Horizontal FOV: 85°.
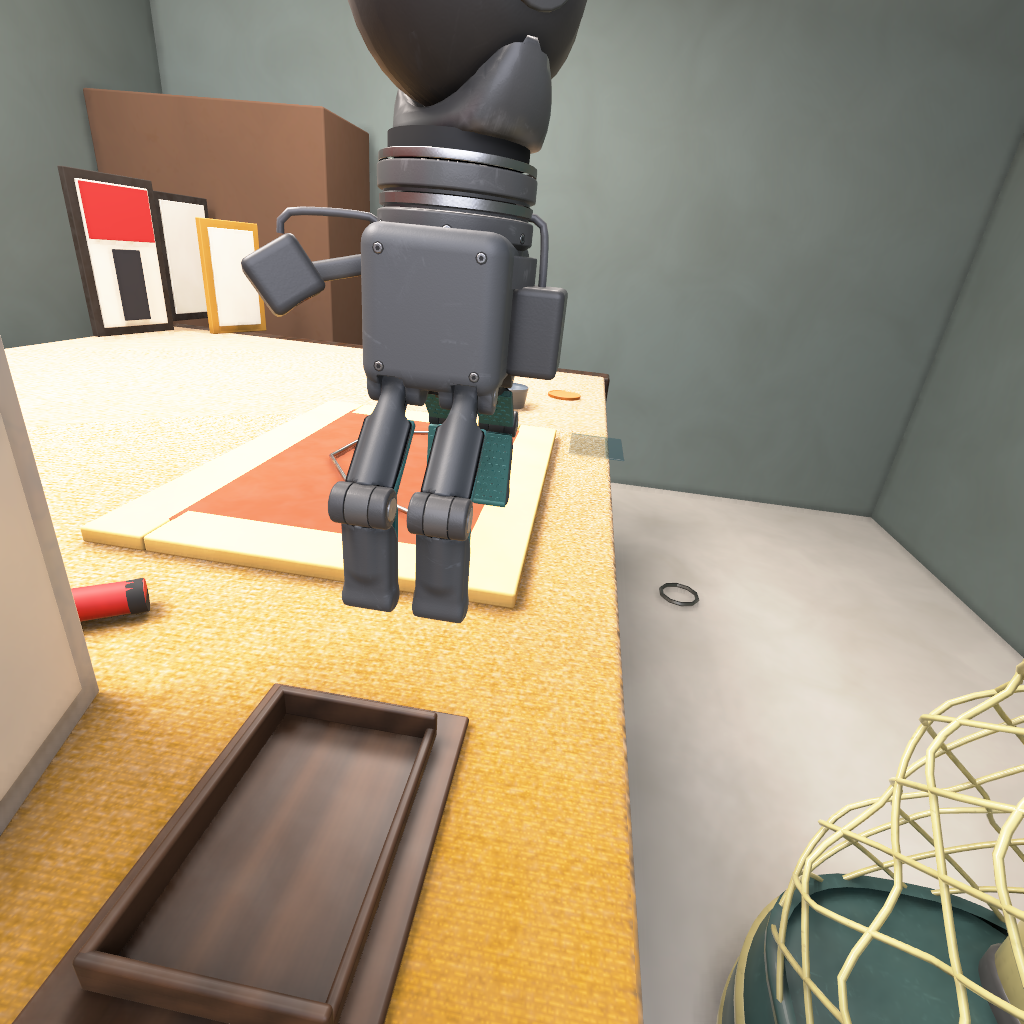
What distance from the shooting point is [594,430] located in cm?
139.3

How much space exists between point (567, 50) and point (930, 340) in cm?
326.2

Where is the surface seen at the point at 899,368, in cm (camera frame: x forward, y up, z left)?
(276.5, 71.1, -191.9)

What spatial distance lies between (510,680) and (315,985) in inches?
11.00

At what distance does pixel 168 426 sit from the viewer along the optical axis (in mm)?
1129

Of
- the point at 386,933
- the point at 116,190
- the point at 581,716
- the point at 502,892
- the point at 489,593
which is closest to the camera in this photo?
the point at 386,933

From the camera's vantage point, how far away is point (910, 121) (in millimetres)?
2378

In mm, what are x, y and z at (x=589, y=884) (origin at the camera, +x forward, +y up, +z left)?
(372, -248, -52)

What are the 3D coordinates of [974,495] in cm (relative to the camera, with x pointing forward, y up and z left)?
(232.8, 6.9, -192.9)

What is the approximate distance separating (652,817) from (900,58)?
9.997 feet

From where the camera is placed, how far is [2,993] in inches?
11.52

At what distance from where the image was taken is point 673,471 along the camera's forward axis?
3.133 m

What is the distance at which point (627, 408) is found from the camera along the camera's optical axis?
3028 mm

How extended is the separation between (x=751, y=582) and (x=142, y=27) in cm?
368.9

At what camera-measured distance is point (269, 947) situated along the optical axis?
0.315m

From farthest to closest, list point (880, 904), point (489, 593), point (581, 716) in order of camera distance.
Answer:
point (880, 904) → point (489, 593) → point (581, 716)

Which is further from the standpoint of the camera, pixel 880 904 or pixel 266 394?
pixel 266 394

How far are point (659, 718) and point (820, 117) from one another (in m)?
2.608

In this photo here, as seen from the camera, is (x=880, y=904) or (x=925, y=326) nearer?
(x=880, y=904)

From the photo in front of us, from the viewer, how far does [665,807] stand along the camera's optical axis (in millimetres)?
1294

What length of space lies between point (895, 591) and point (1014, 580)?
380 millimetres

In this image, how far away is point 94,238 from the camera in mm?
1803
